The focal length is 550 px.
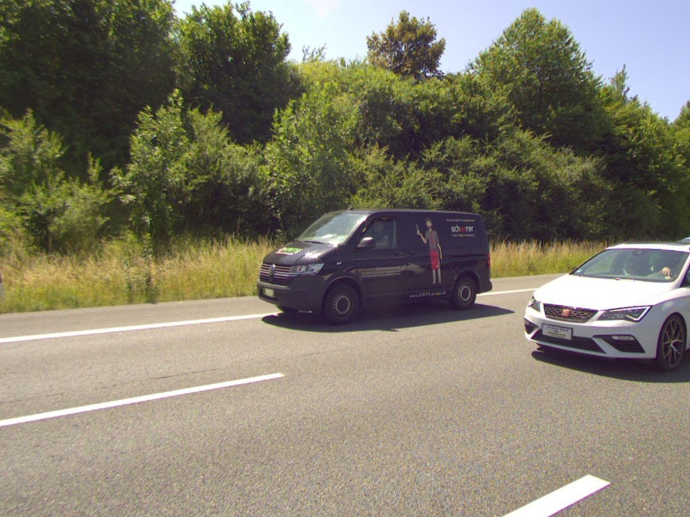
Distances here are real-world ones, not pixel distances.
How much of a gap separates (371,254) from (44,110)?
17575 mm

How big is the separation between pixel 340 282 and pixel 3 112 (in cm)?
1637

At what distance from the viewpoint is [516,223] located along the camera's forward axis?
82.8ft

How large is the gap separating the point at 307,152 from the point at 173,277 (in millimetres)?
7517

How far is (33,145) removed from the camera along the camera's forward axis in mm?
16983

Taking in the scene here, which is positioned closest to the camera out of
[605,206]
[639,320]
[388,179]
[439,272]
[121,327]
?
[639,320]

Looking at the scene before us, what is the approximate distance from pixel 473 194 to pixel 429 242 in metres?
14.1

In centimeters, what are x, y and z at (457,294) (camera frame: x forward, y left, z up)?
(1074, -221, -69)

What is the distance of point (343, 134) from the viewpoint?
23780 mm

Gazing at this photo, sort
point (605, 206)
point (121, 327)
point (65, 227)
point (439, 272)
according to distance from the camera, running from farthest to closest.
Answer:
point (605, 206) → point (65, 227) → point (439, 272) → point (121, 327)

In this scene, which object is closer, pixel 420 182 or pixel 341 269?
pixel 341 269

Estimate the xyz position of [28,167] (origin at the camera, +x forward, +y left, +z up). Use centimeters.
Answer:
(1694, 928, 259)

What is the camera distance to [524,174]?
24.7 metres

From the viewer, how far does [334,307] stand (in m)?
9.07

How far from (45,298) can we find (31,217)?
190 inches

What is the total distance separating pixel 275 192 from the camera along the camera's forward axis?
65.0 ft

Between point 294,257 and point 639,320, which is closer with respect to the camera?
point 639,320

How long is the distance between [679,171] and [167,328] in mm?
35312

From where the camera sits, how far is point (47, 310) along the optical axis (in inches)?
436

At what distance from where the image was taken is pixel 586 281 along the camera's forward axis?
6727mm

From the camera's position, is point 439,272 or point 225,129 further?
point 225,129

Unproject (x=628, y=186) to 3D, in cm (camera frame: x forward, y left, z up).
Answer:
(3219, -1722, 419)

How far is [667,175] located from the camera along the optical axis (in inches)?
1325
